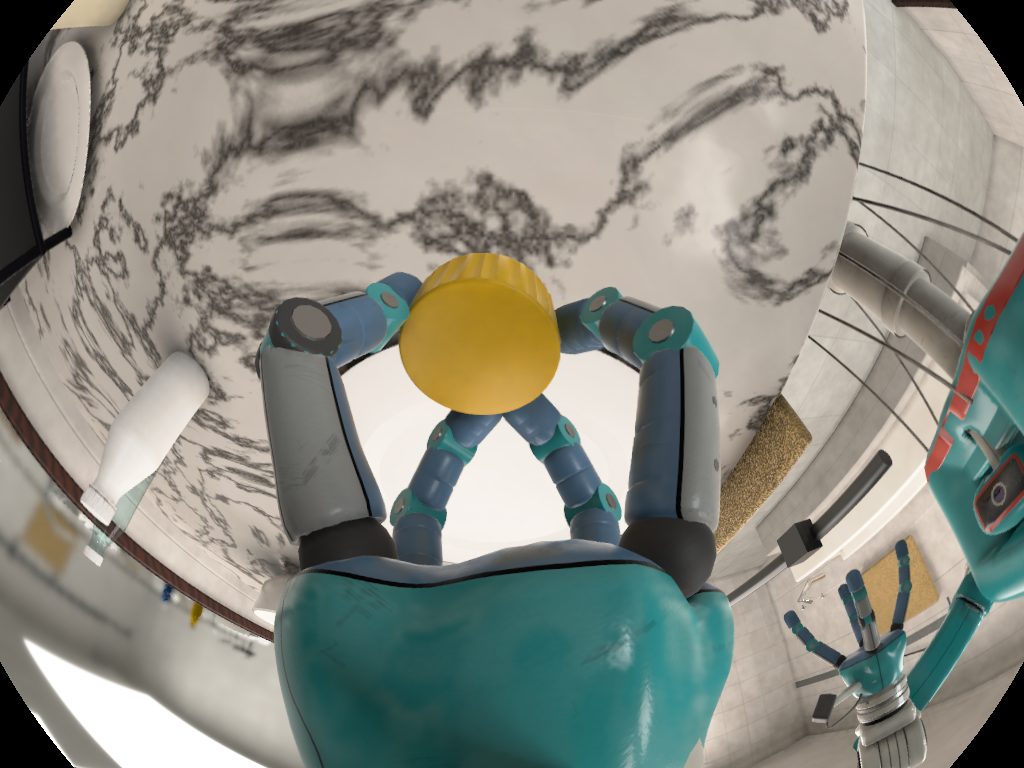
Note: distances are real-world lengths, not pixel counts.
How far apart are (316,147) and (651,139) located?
0.22m

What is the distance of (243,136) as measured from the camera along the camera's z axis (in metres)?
0.15

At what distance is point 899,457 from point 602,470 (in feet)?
8.49

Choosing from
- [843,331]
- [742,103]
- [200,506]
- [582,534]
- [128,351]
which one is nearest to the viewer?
[582,534]

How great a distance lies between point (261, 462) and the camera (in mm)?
379

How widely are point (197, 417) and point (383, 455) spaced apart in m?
0.28

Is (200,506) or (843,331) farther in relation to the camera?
(843,331)

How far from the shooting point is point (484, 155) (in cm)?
18.9

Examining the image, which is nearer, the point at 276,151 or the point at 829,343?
the point at 276,151

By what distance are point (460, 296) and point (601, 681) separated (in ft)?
0.27

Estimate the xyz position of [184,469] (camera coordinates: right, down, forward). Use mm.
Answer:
(-568, 148, 407)

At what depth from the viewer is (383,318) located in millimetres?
79

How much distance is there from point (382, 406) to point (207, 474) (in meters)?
0.42

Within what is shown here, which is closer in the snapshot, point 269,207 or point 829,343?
point 269,207

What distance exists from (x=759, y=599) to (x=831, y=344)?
391.2cm

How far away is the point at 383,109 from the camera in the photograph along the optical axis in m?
0.16

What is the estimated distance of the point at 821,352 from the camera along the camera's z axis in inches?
54.25

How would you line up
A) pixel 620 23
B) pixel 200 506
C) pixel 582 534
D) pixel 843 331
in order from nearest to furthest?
pixel 582 534 → pixel 620 23 → pixel 200 506 → pixel 843 331

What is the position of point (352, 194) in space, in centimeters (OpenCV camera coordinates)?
(-10.9, -12.9, 19.8)

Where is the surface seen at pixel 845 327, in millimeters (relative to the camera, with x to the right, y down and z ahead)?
(1807, -306, 1273)

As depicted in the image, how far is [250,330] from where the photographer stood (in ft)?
0.85

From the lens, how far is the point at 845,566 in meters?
2.12

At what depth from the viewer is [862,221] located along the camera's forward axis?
35.87 inches
